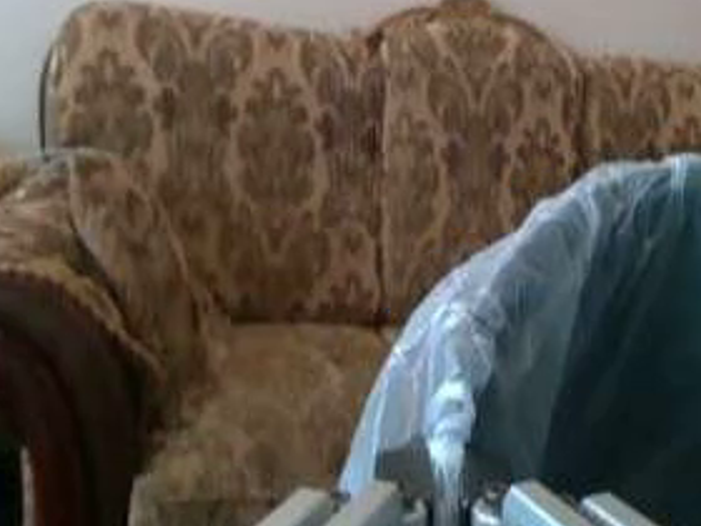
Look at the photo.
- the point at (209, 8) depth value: 6.9 ft
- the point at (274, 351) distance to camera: 5.6 ft
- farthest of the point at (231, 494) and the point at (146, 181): the point at (146, 181)
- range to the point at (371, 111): 6.5 ft
